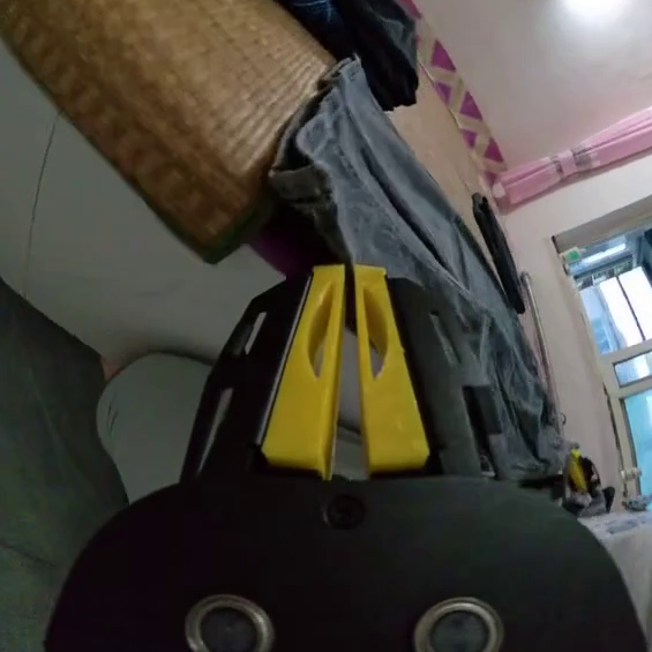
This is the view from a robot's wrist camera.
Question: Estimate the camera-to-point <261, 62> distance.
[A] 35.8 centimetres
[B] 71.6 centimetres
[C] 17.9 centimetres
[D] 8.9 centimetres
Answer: C

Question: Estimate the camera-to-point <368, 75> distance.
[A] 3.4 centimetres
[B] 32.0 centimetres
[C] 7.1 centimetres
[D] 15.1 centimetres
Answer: B

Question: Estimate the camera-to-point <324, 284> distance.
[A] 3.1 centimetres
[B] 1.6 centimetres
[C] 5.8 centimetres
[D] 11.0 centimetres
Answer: D

